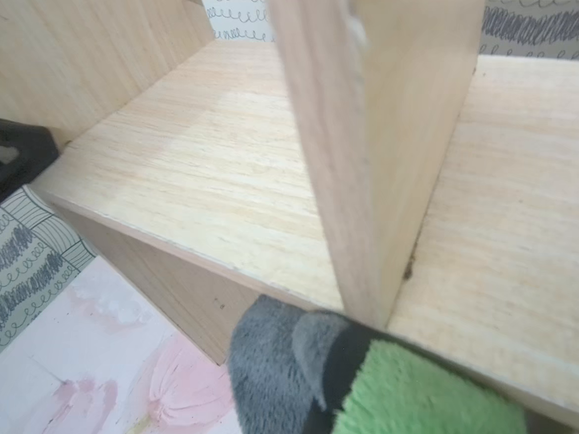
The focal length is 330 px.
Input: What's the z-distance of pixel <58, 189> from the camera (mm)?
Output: 176
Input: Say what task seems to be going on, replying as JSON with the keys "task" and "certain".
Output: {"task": "wiping or dusting a wooden shelf with a soft cloth", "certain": false}
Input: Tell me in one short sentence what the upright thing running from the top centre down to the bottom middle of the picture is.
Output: It is a vertical panel of light wood that separates two compartments.
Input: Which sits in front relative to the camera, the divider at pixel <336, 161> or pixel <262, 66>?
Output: divider at pixel <336, 161>
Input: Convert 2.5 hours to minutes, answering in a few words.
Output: 150 minutes
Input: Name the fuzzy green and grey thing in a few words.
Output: a piece of plush fabric, possibly a cleaning cloth or mitt
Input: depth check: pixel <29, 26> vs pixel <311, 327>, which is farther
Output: pixel <29, 26>
